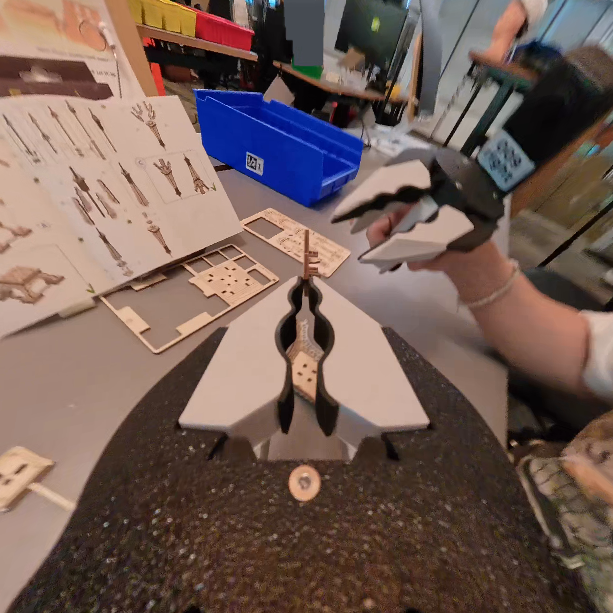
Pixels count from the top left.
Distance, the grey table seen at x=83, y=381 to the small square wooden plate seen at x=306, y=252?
roughly 19.6 centimeters
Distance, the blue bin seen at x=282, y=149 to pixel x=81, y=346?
roughly 41.7 centimeters
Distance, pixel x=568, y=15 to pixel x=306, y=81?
roughly 520.3 centimeters
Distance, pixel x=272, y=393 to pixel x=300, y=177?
roughly 47.4 centimeters
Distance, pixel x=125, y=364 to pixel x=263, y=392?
roughly 19.7 centimeters
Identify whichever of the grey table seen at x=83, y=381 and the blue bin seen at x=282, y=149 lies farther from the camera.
the blue bin
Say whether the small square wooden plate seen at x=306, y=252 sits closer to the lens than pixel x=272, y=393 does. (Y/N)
N
